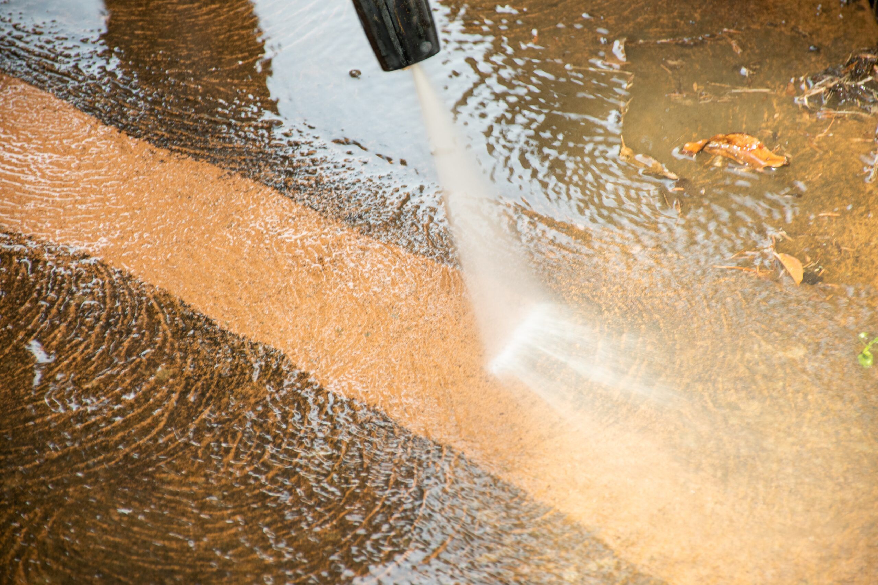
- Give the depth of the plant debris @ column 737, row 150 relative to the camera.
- About 41.9 cm
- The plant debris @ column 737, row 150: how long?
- About 7.0 cm
